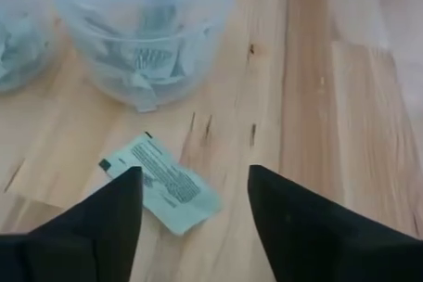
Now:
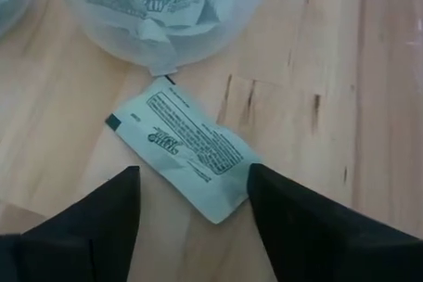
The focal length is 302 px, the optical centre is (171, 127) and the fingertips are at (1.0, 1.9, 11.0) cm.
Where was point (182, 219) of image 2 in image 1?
[153, 238]
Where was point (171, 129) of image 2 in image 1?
[148, 170]
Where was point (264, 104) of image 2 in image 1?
[217, 132]
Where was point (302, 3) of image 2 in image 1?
[245, 65]
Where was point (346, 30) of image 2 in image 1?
[273, 82]
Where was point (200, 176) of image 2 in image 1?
[169, 203]
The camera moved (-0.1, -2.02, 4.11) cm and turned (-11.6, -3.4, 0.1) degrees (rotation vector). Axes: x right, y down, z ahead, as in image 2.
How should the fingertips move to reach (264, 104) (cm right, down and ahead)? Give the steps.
Match in image 1: (217, 132)
Lens distortion: small
Corrected for the turn = (217, 132) rotated by (11.6, 3.4, -0.1) degrees = (237, 70)
Disparity in y = 70 - 104 = -34 px
Pixels from centre = 70 - 127 = -57 px
Depth = (focal length * move down - pixels from centre * move ahead) / disparity = (302 * (-2.02) - (-57) * 4.11) / (-34) = (-610.04 - (-234.27)) / (-34) = -375.77 / (-34) = 11.1 cm
Right of the camera = (x - centre x) * depth / focal length = (264 - 171) * 11.1 / 302 = 3.4 cm
Down from the camera = (y - centre y) * depth / focal length = (104 - 127) * 11.1 / 302 = -0.8 cm
From the fingertips = (right, down, depth) - fingertips = (3.4, -0.8, 11.1) - (1.0, 1.9, 11.0) = (2.4, -2.7, 0.1) cm
If I closed now, would that point be between the fingertips? no
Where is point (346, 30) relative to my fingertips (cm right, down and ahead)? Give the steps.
Match in image 1: (273, 82)
Lens distortion: small
Corrected for the turn = (273, 82) rotated by (11.6, 3.4, -0.1) degrees = (299, 15)
Disparity in x = 299 - 346 = -47 px
Pixels from centre = 299 - 171 = 128 px
Depth = (focal length * move right - pixels from centre * move ahead) / disparity = (302 * (-0.1) - 128 * 4.11) / (-47) = (-30.2 - 526.08) / (-47) = -556.28 / (-47) = 11.8 cm
Right of the camera = (x - centre x) * depth / focal length = (346 - 171) * 11.8 / 302 = 6.8 cm
Down from the camera = (y - centre y) * depth / focal length = (30 - 127) * 11.8 / 302 = -3.8 cm
From the fingertips = (right, down, depth) - fingertips = (6.8, -3.8, 11.8) - (1.0, 1.9, 11.0) = (5.8, -5.7, 0.8) cm
If I closed now, would that point be between the fingertips? no
